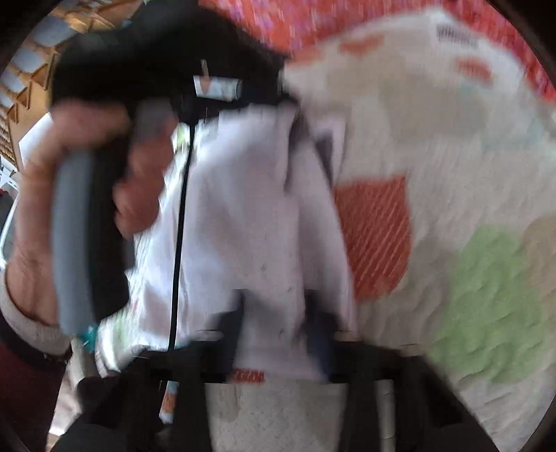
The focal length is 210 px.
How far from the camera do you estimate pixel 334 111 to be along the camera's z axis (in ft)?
0.628

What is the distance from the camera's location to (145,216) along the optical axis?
0.244 ft

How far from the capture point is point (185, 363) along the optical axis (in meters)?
0.066

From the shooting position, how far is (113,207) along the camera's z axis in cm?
6.4

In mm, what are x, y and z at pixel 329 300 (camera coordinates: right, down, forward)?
(30, 34, 113)

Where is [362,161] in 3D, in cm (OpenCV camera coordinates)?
(7.1, -6.2, 15.3)

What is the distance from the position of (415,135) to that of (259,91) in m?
0.128

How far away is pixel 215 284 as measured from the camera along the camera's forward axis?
6.01 inches

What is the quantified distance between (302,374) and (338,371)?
5.8cm

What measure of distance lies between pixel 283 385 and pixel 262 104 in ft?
0.688

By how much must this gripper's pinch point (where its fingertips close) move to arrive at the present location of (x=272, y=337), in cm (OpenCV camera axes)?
(-0.2, 2.4, -0.7)

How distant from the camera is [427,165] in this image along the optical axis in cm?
11.7

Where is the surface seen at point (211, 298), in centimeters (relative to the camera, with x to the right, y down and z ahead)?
(-4.7, 4.4, 15.2)

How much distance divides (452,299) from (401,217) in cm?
6.1

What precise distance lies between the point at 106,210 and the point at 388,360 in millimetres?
120

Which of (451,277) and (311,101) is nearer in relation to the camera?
(451,277)

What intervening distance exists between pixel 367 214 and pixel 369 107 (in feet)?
0.395

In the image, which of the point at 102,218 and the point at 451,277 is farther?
the point at 451,277

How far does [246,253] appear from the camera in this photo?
0.484ft

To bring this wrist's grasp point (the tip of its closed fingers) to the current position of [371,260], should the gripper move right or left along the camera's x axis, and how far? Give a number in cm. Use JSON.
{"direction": "right", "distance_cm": 5.8}

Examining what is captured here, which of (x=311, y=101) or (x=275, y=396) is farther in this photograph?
(x=311, y=101)

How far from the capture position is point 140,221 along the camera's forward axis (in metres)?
0.073

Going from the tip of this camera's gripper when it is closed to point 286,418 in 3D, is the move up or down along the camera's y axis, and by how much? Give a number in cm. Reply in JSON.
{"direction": "down", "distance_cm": 8.2}

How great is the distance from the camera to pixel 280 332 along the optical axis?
119 millimetres

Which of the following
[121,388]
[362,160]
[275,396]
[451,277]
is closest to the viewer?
[121,388]

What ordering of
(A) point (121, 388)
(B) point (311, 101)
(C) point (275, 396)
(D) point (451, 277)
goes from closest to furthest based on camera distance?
(A) point (121, 388)
(D) point (451, 277)
(C) point (275, 396)
(B) point (311, 101)

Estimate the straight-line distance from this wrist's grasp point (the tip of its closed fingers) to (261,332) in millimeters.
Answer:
24
